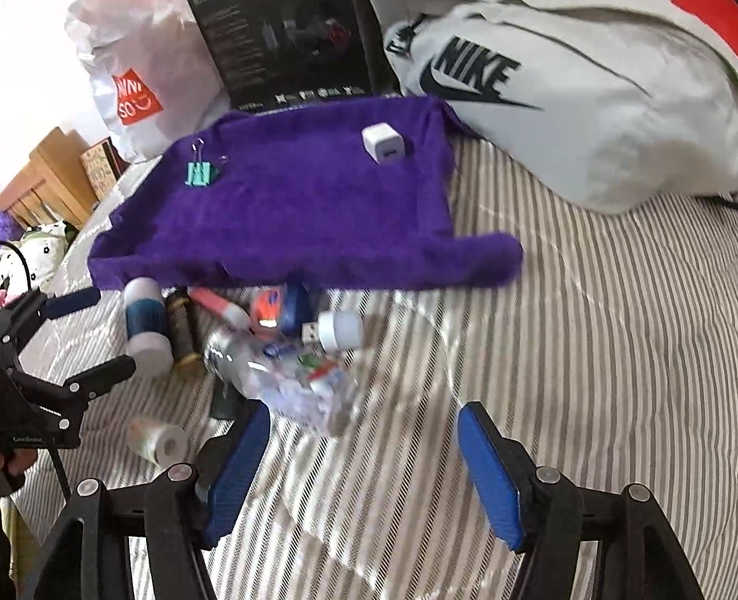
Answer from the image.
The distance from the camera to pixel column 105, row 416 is 20 centimeters.
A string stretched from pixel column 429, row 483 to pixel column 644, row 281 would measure 20 centimeters.
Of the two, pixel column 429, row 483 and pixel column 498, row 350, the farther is pixel column 498, row 350.
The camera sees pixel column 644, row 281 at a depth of 18 centimeters.
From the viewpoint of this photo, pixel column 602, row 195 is 20 centimeters away.
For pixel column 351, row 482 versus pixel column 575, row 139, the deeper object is pixel column 575, row 139.
